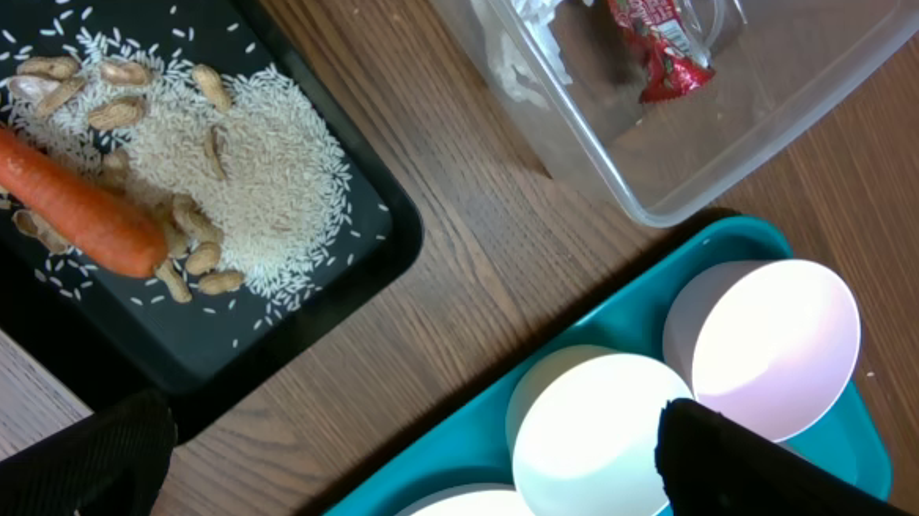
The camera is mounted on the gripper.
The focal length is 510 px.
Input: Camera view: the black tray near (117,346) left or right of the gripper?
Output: left
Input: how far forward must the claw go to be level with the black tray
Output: 15.4 cm
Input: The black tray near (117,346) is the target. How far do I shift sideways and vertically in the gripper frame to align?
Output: left: 16.5 cm, down: 10.5 cm
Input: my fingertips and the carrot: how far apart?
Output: 20.6 cm
